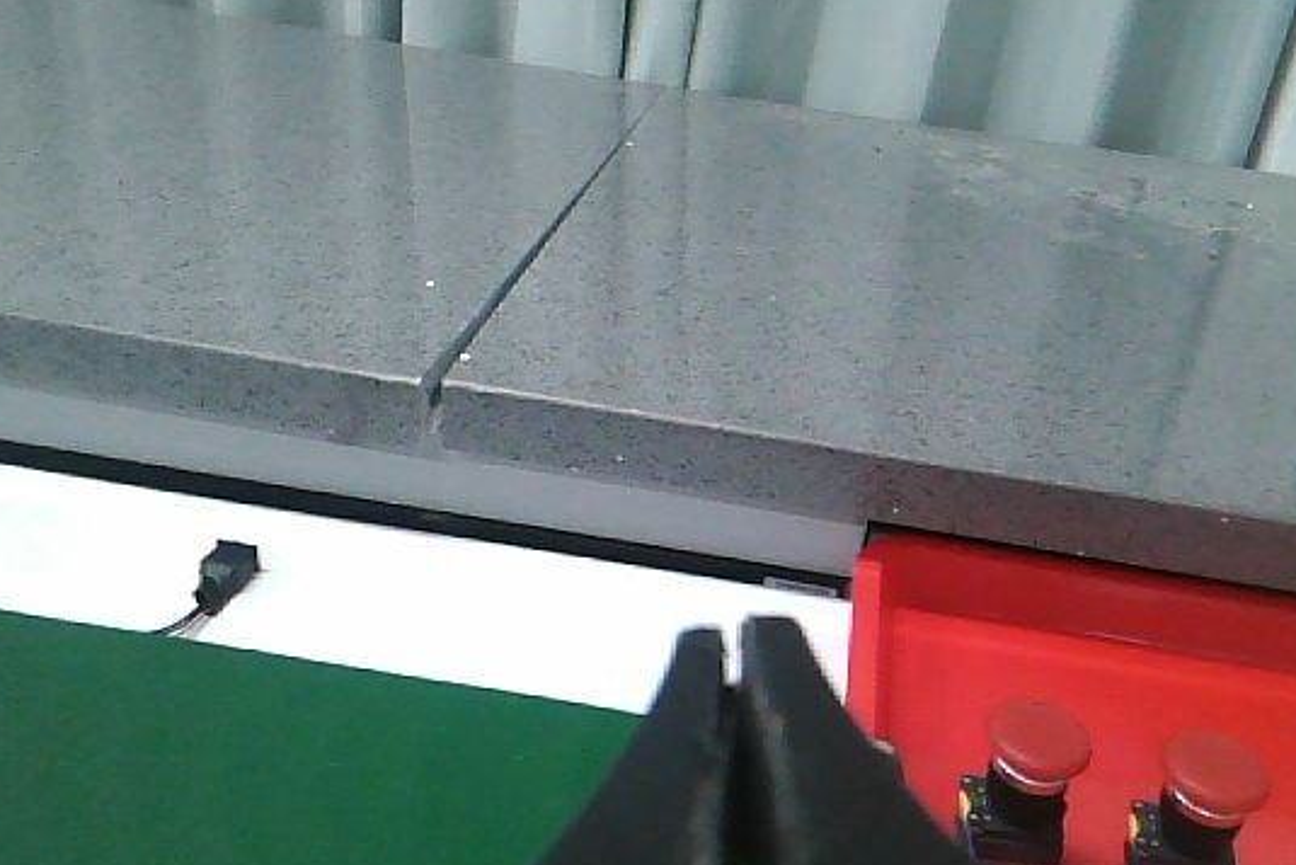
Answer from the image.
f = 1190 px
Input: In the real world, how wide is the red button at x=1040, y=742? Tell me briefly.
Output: Edge to edge, the red button at x=1040, y=742 spans 3.5 centimetres.
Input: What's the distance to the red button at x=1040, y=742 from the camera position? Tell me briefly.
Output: The distance between the lens and the red button at x=1040, y=742 is 44.3 centimetres.
